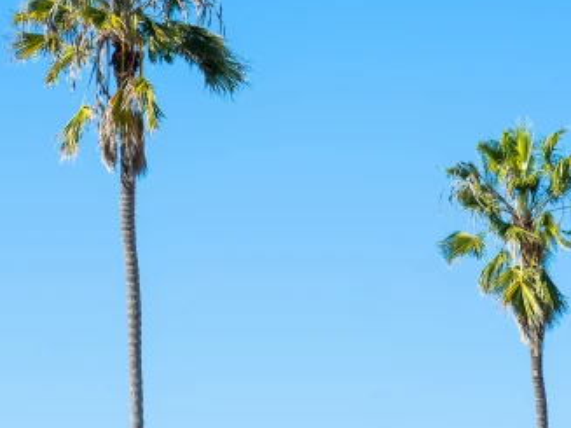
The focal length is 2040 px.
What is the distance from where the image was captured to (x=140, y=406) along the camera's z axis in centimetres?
4165

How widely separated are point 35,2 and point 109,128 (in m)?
3.35

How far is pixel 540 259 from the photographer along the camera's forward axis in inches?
1992

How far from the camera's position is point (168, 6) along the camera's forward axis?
43.1 m

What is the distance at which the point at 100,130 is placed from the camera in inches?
1680

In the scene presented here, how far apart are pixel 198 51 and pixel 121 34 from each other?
1658 mm

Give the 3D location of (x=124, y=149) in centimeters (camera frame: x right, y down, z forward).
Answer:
(-336, -135, 4276)

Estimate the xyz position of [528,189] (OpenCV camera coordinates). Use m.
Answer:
(6.06, -0.61, 50.90)

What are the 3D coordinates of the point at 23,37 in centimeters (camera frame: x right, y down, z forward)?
(-562, -379, 4391)

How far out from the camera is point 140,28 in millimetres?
42765

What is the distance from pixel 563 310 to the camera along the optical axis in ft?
165

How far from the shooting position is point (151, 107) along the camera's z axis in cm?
4223

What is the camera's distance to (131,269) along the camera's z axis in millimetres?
42690

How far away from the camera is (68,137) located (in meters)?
42.8
